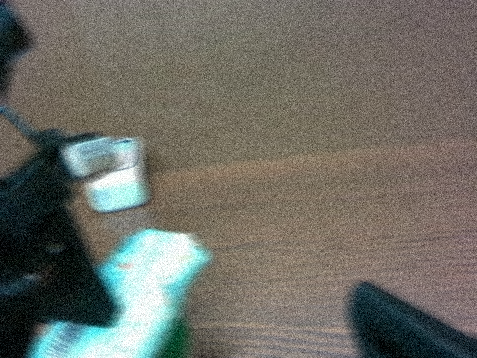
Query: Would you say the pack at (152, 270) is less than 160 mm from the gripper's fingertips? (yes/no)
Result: Yes.
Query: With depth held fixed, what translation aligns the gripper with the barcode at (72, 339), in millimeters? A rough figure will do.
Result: left: 72 and down: 90
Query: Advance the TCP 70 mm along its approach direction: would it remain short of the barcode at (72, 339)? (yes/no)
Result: No.
